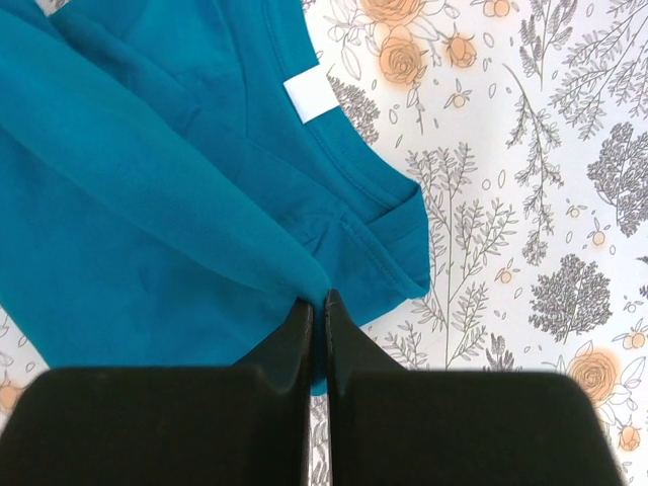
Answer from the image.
In camera coordinates, point (208, 134) has a depth of 22 centimeters.
The camera is separated from point (474, 239) by 25 centimeters.
Along the camera's viewing axis, point (227, 310) is 21 centimeters out.
Ranking point (268, 133) and point (610, 270) by depth, the farther comes out as point (610, 270).
